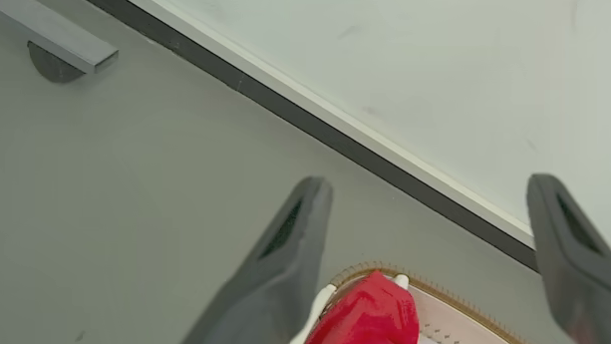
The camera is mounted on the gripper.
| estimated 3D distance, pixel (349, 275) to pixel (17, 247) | 33 cm. |
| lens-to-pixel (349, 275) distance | 46 cm. |
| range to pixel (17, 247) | 55 cm. |
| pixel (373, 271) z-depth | 47 cm. |
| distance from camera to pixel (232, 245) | 61 cm. |
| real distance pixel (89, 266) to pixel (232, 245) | 14 cm. |
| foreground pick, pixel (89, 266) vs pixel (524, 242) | Pixel (89, 266). |
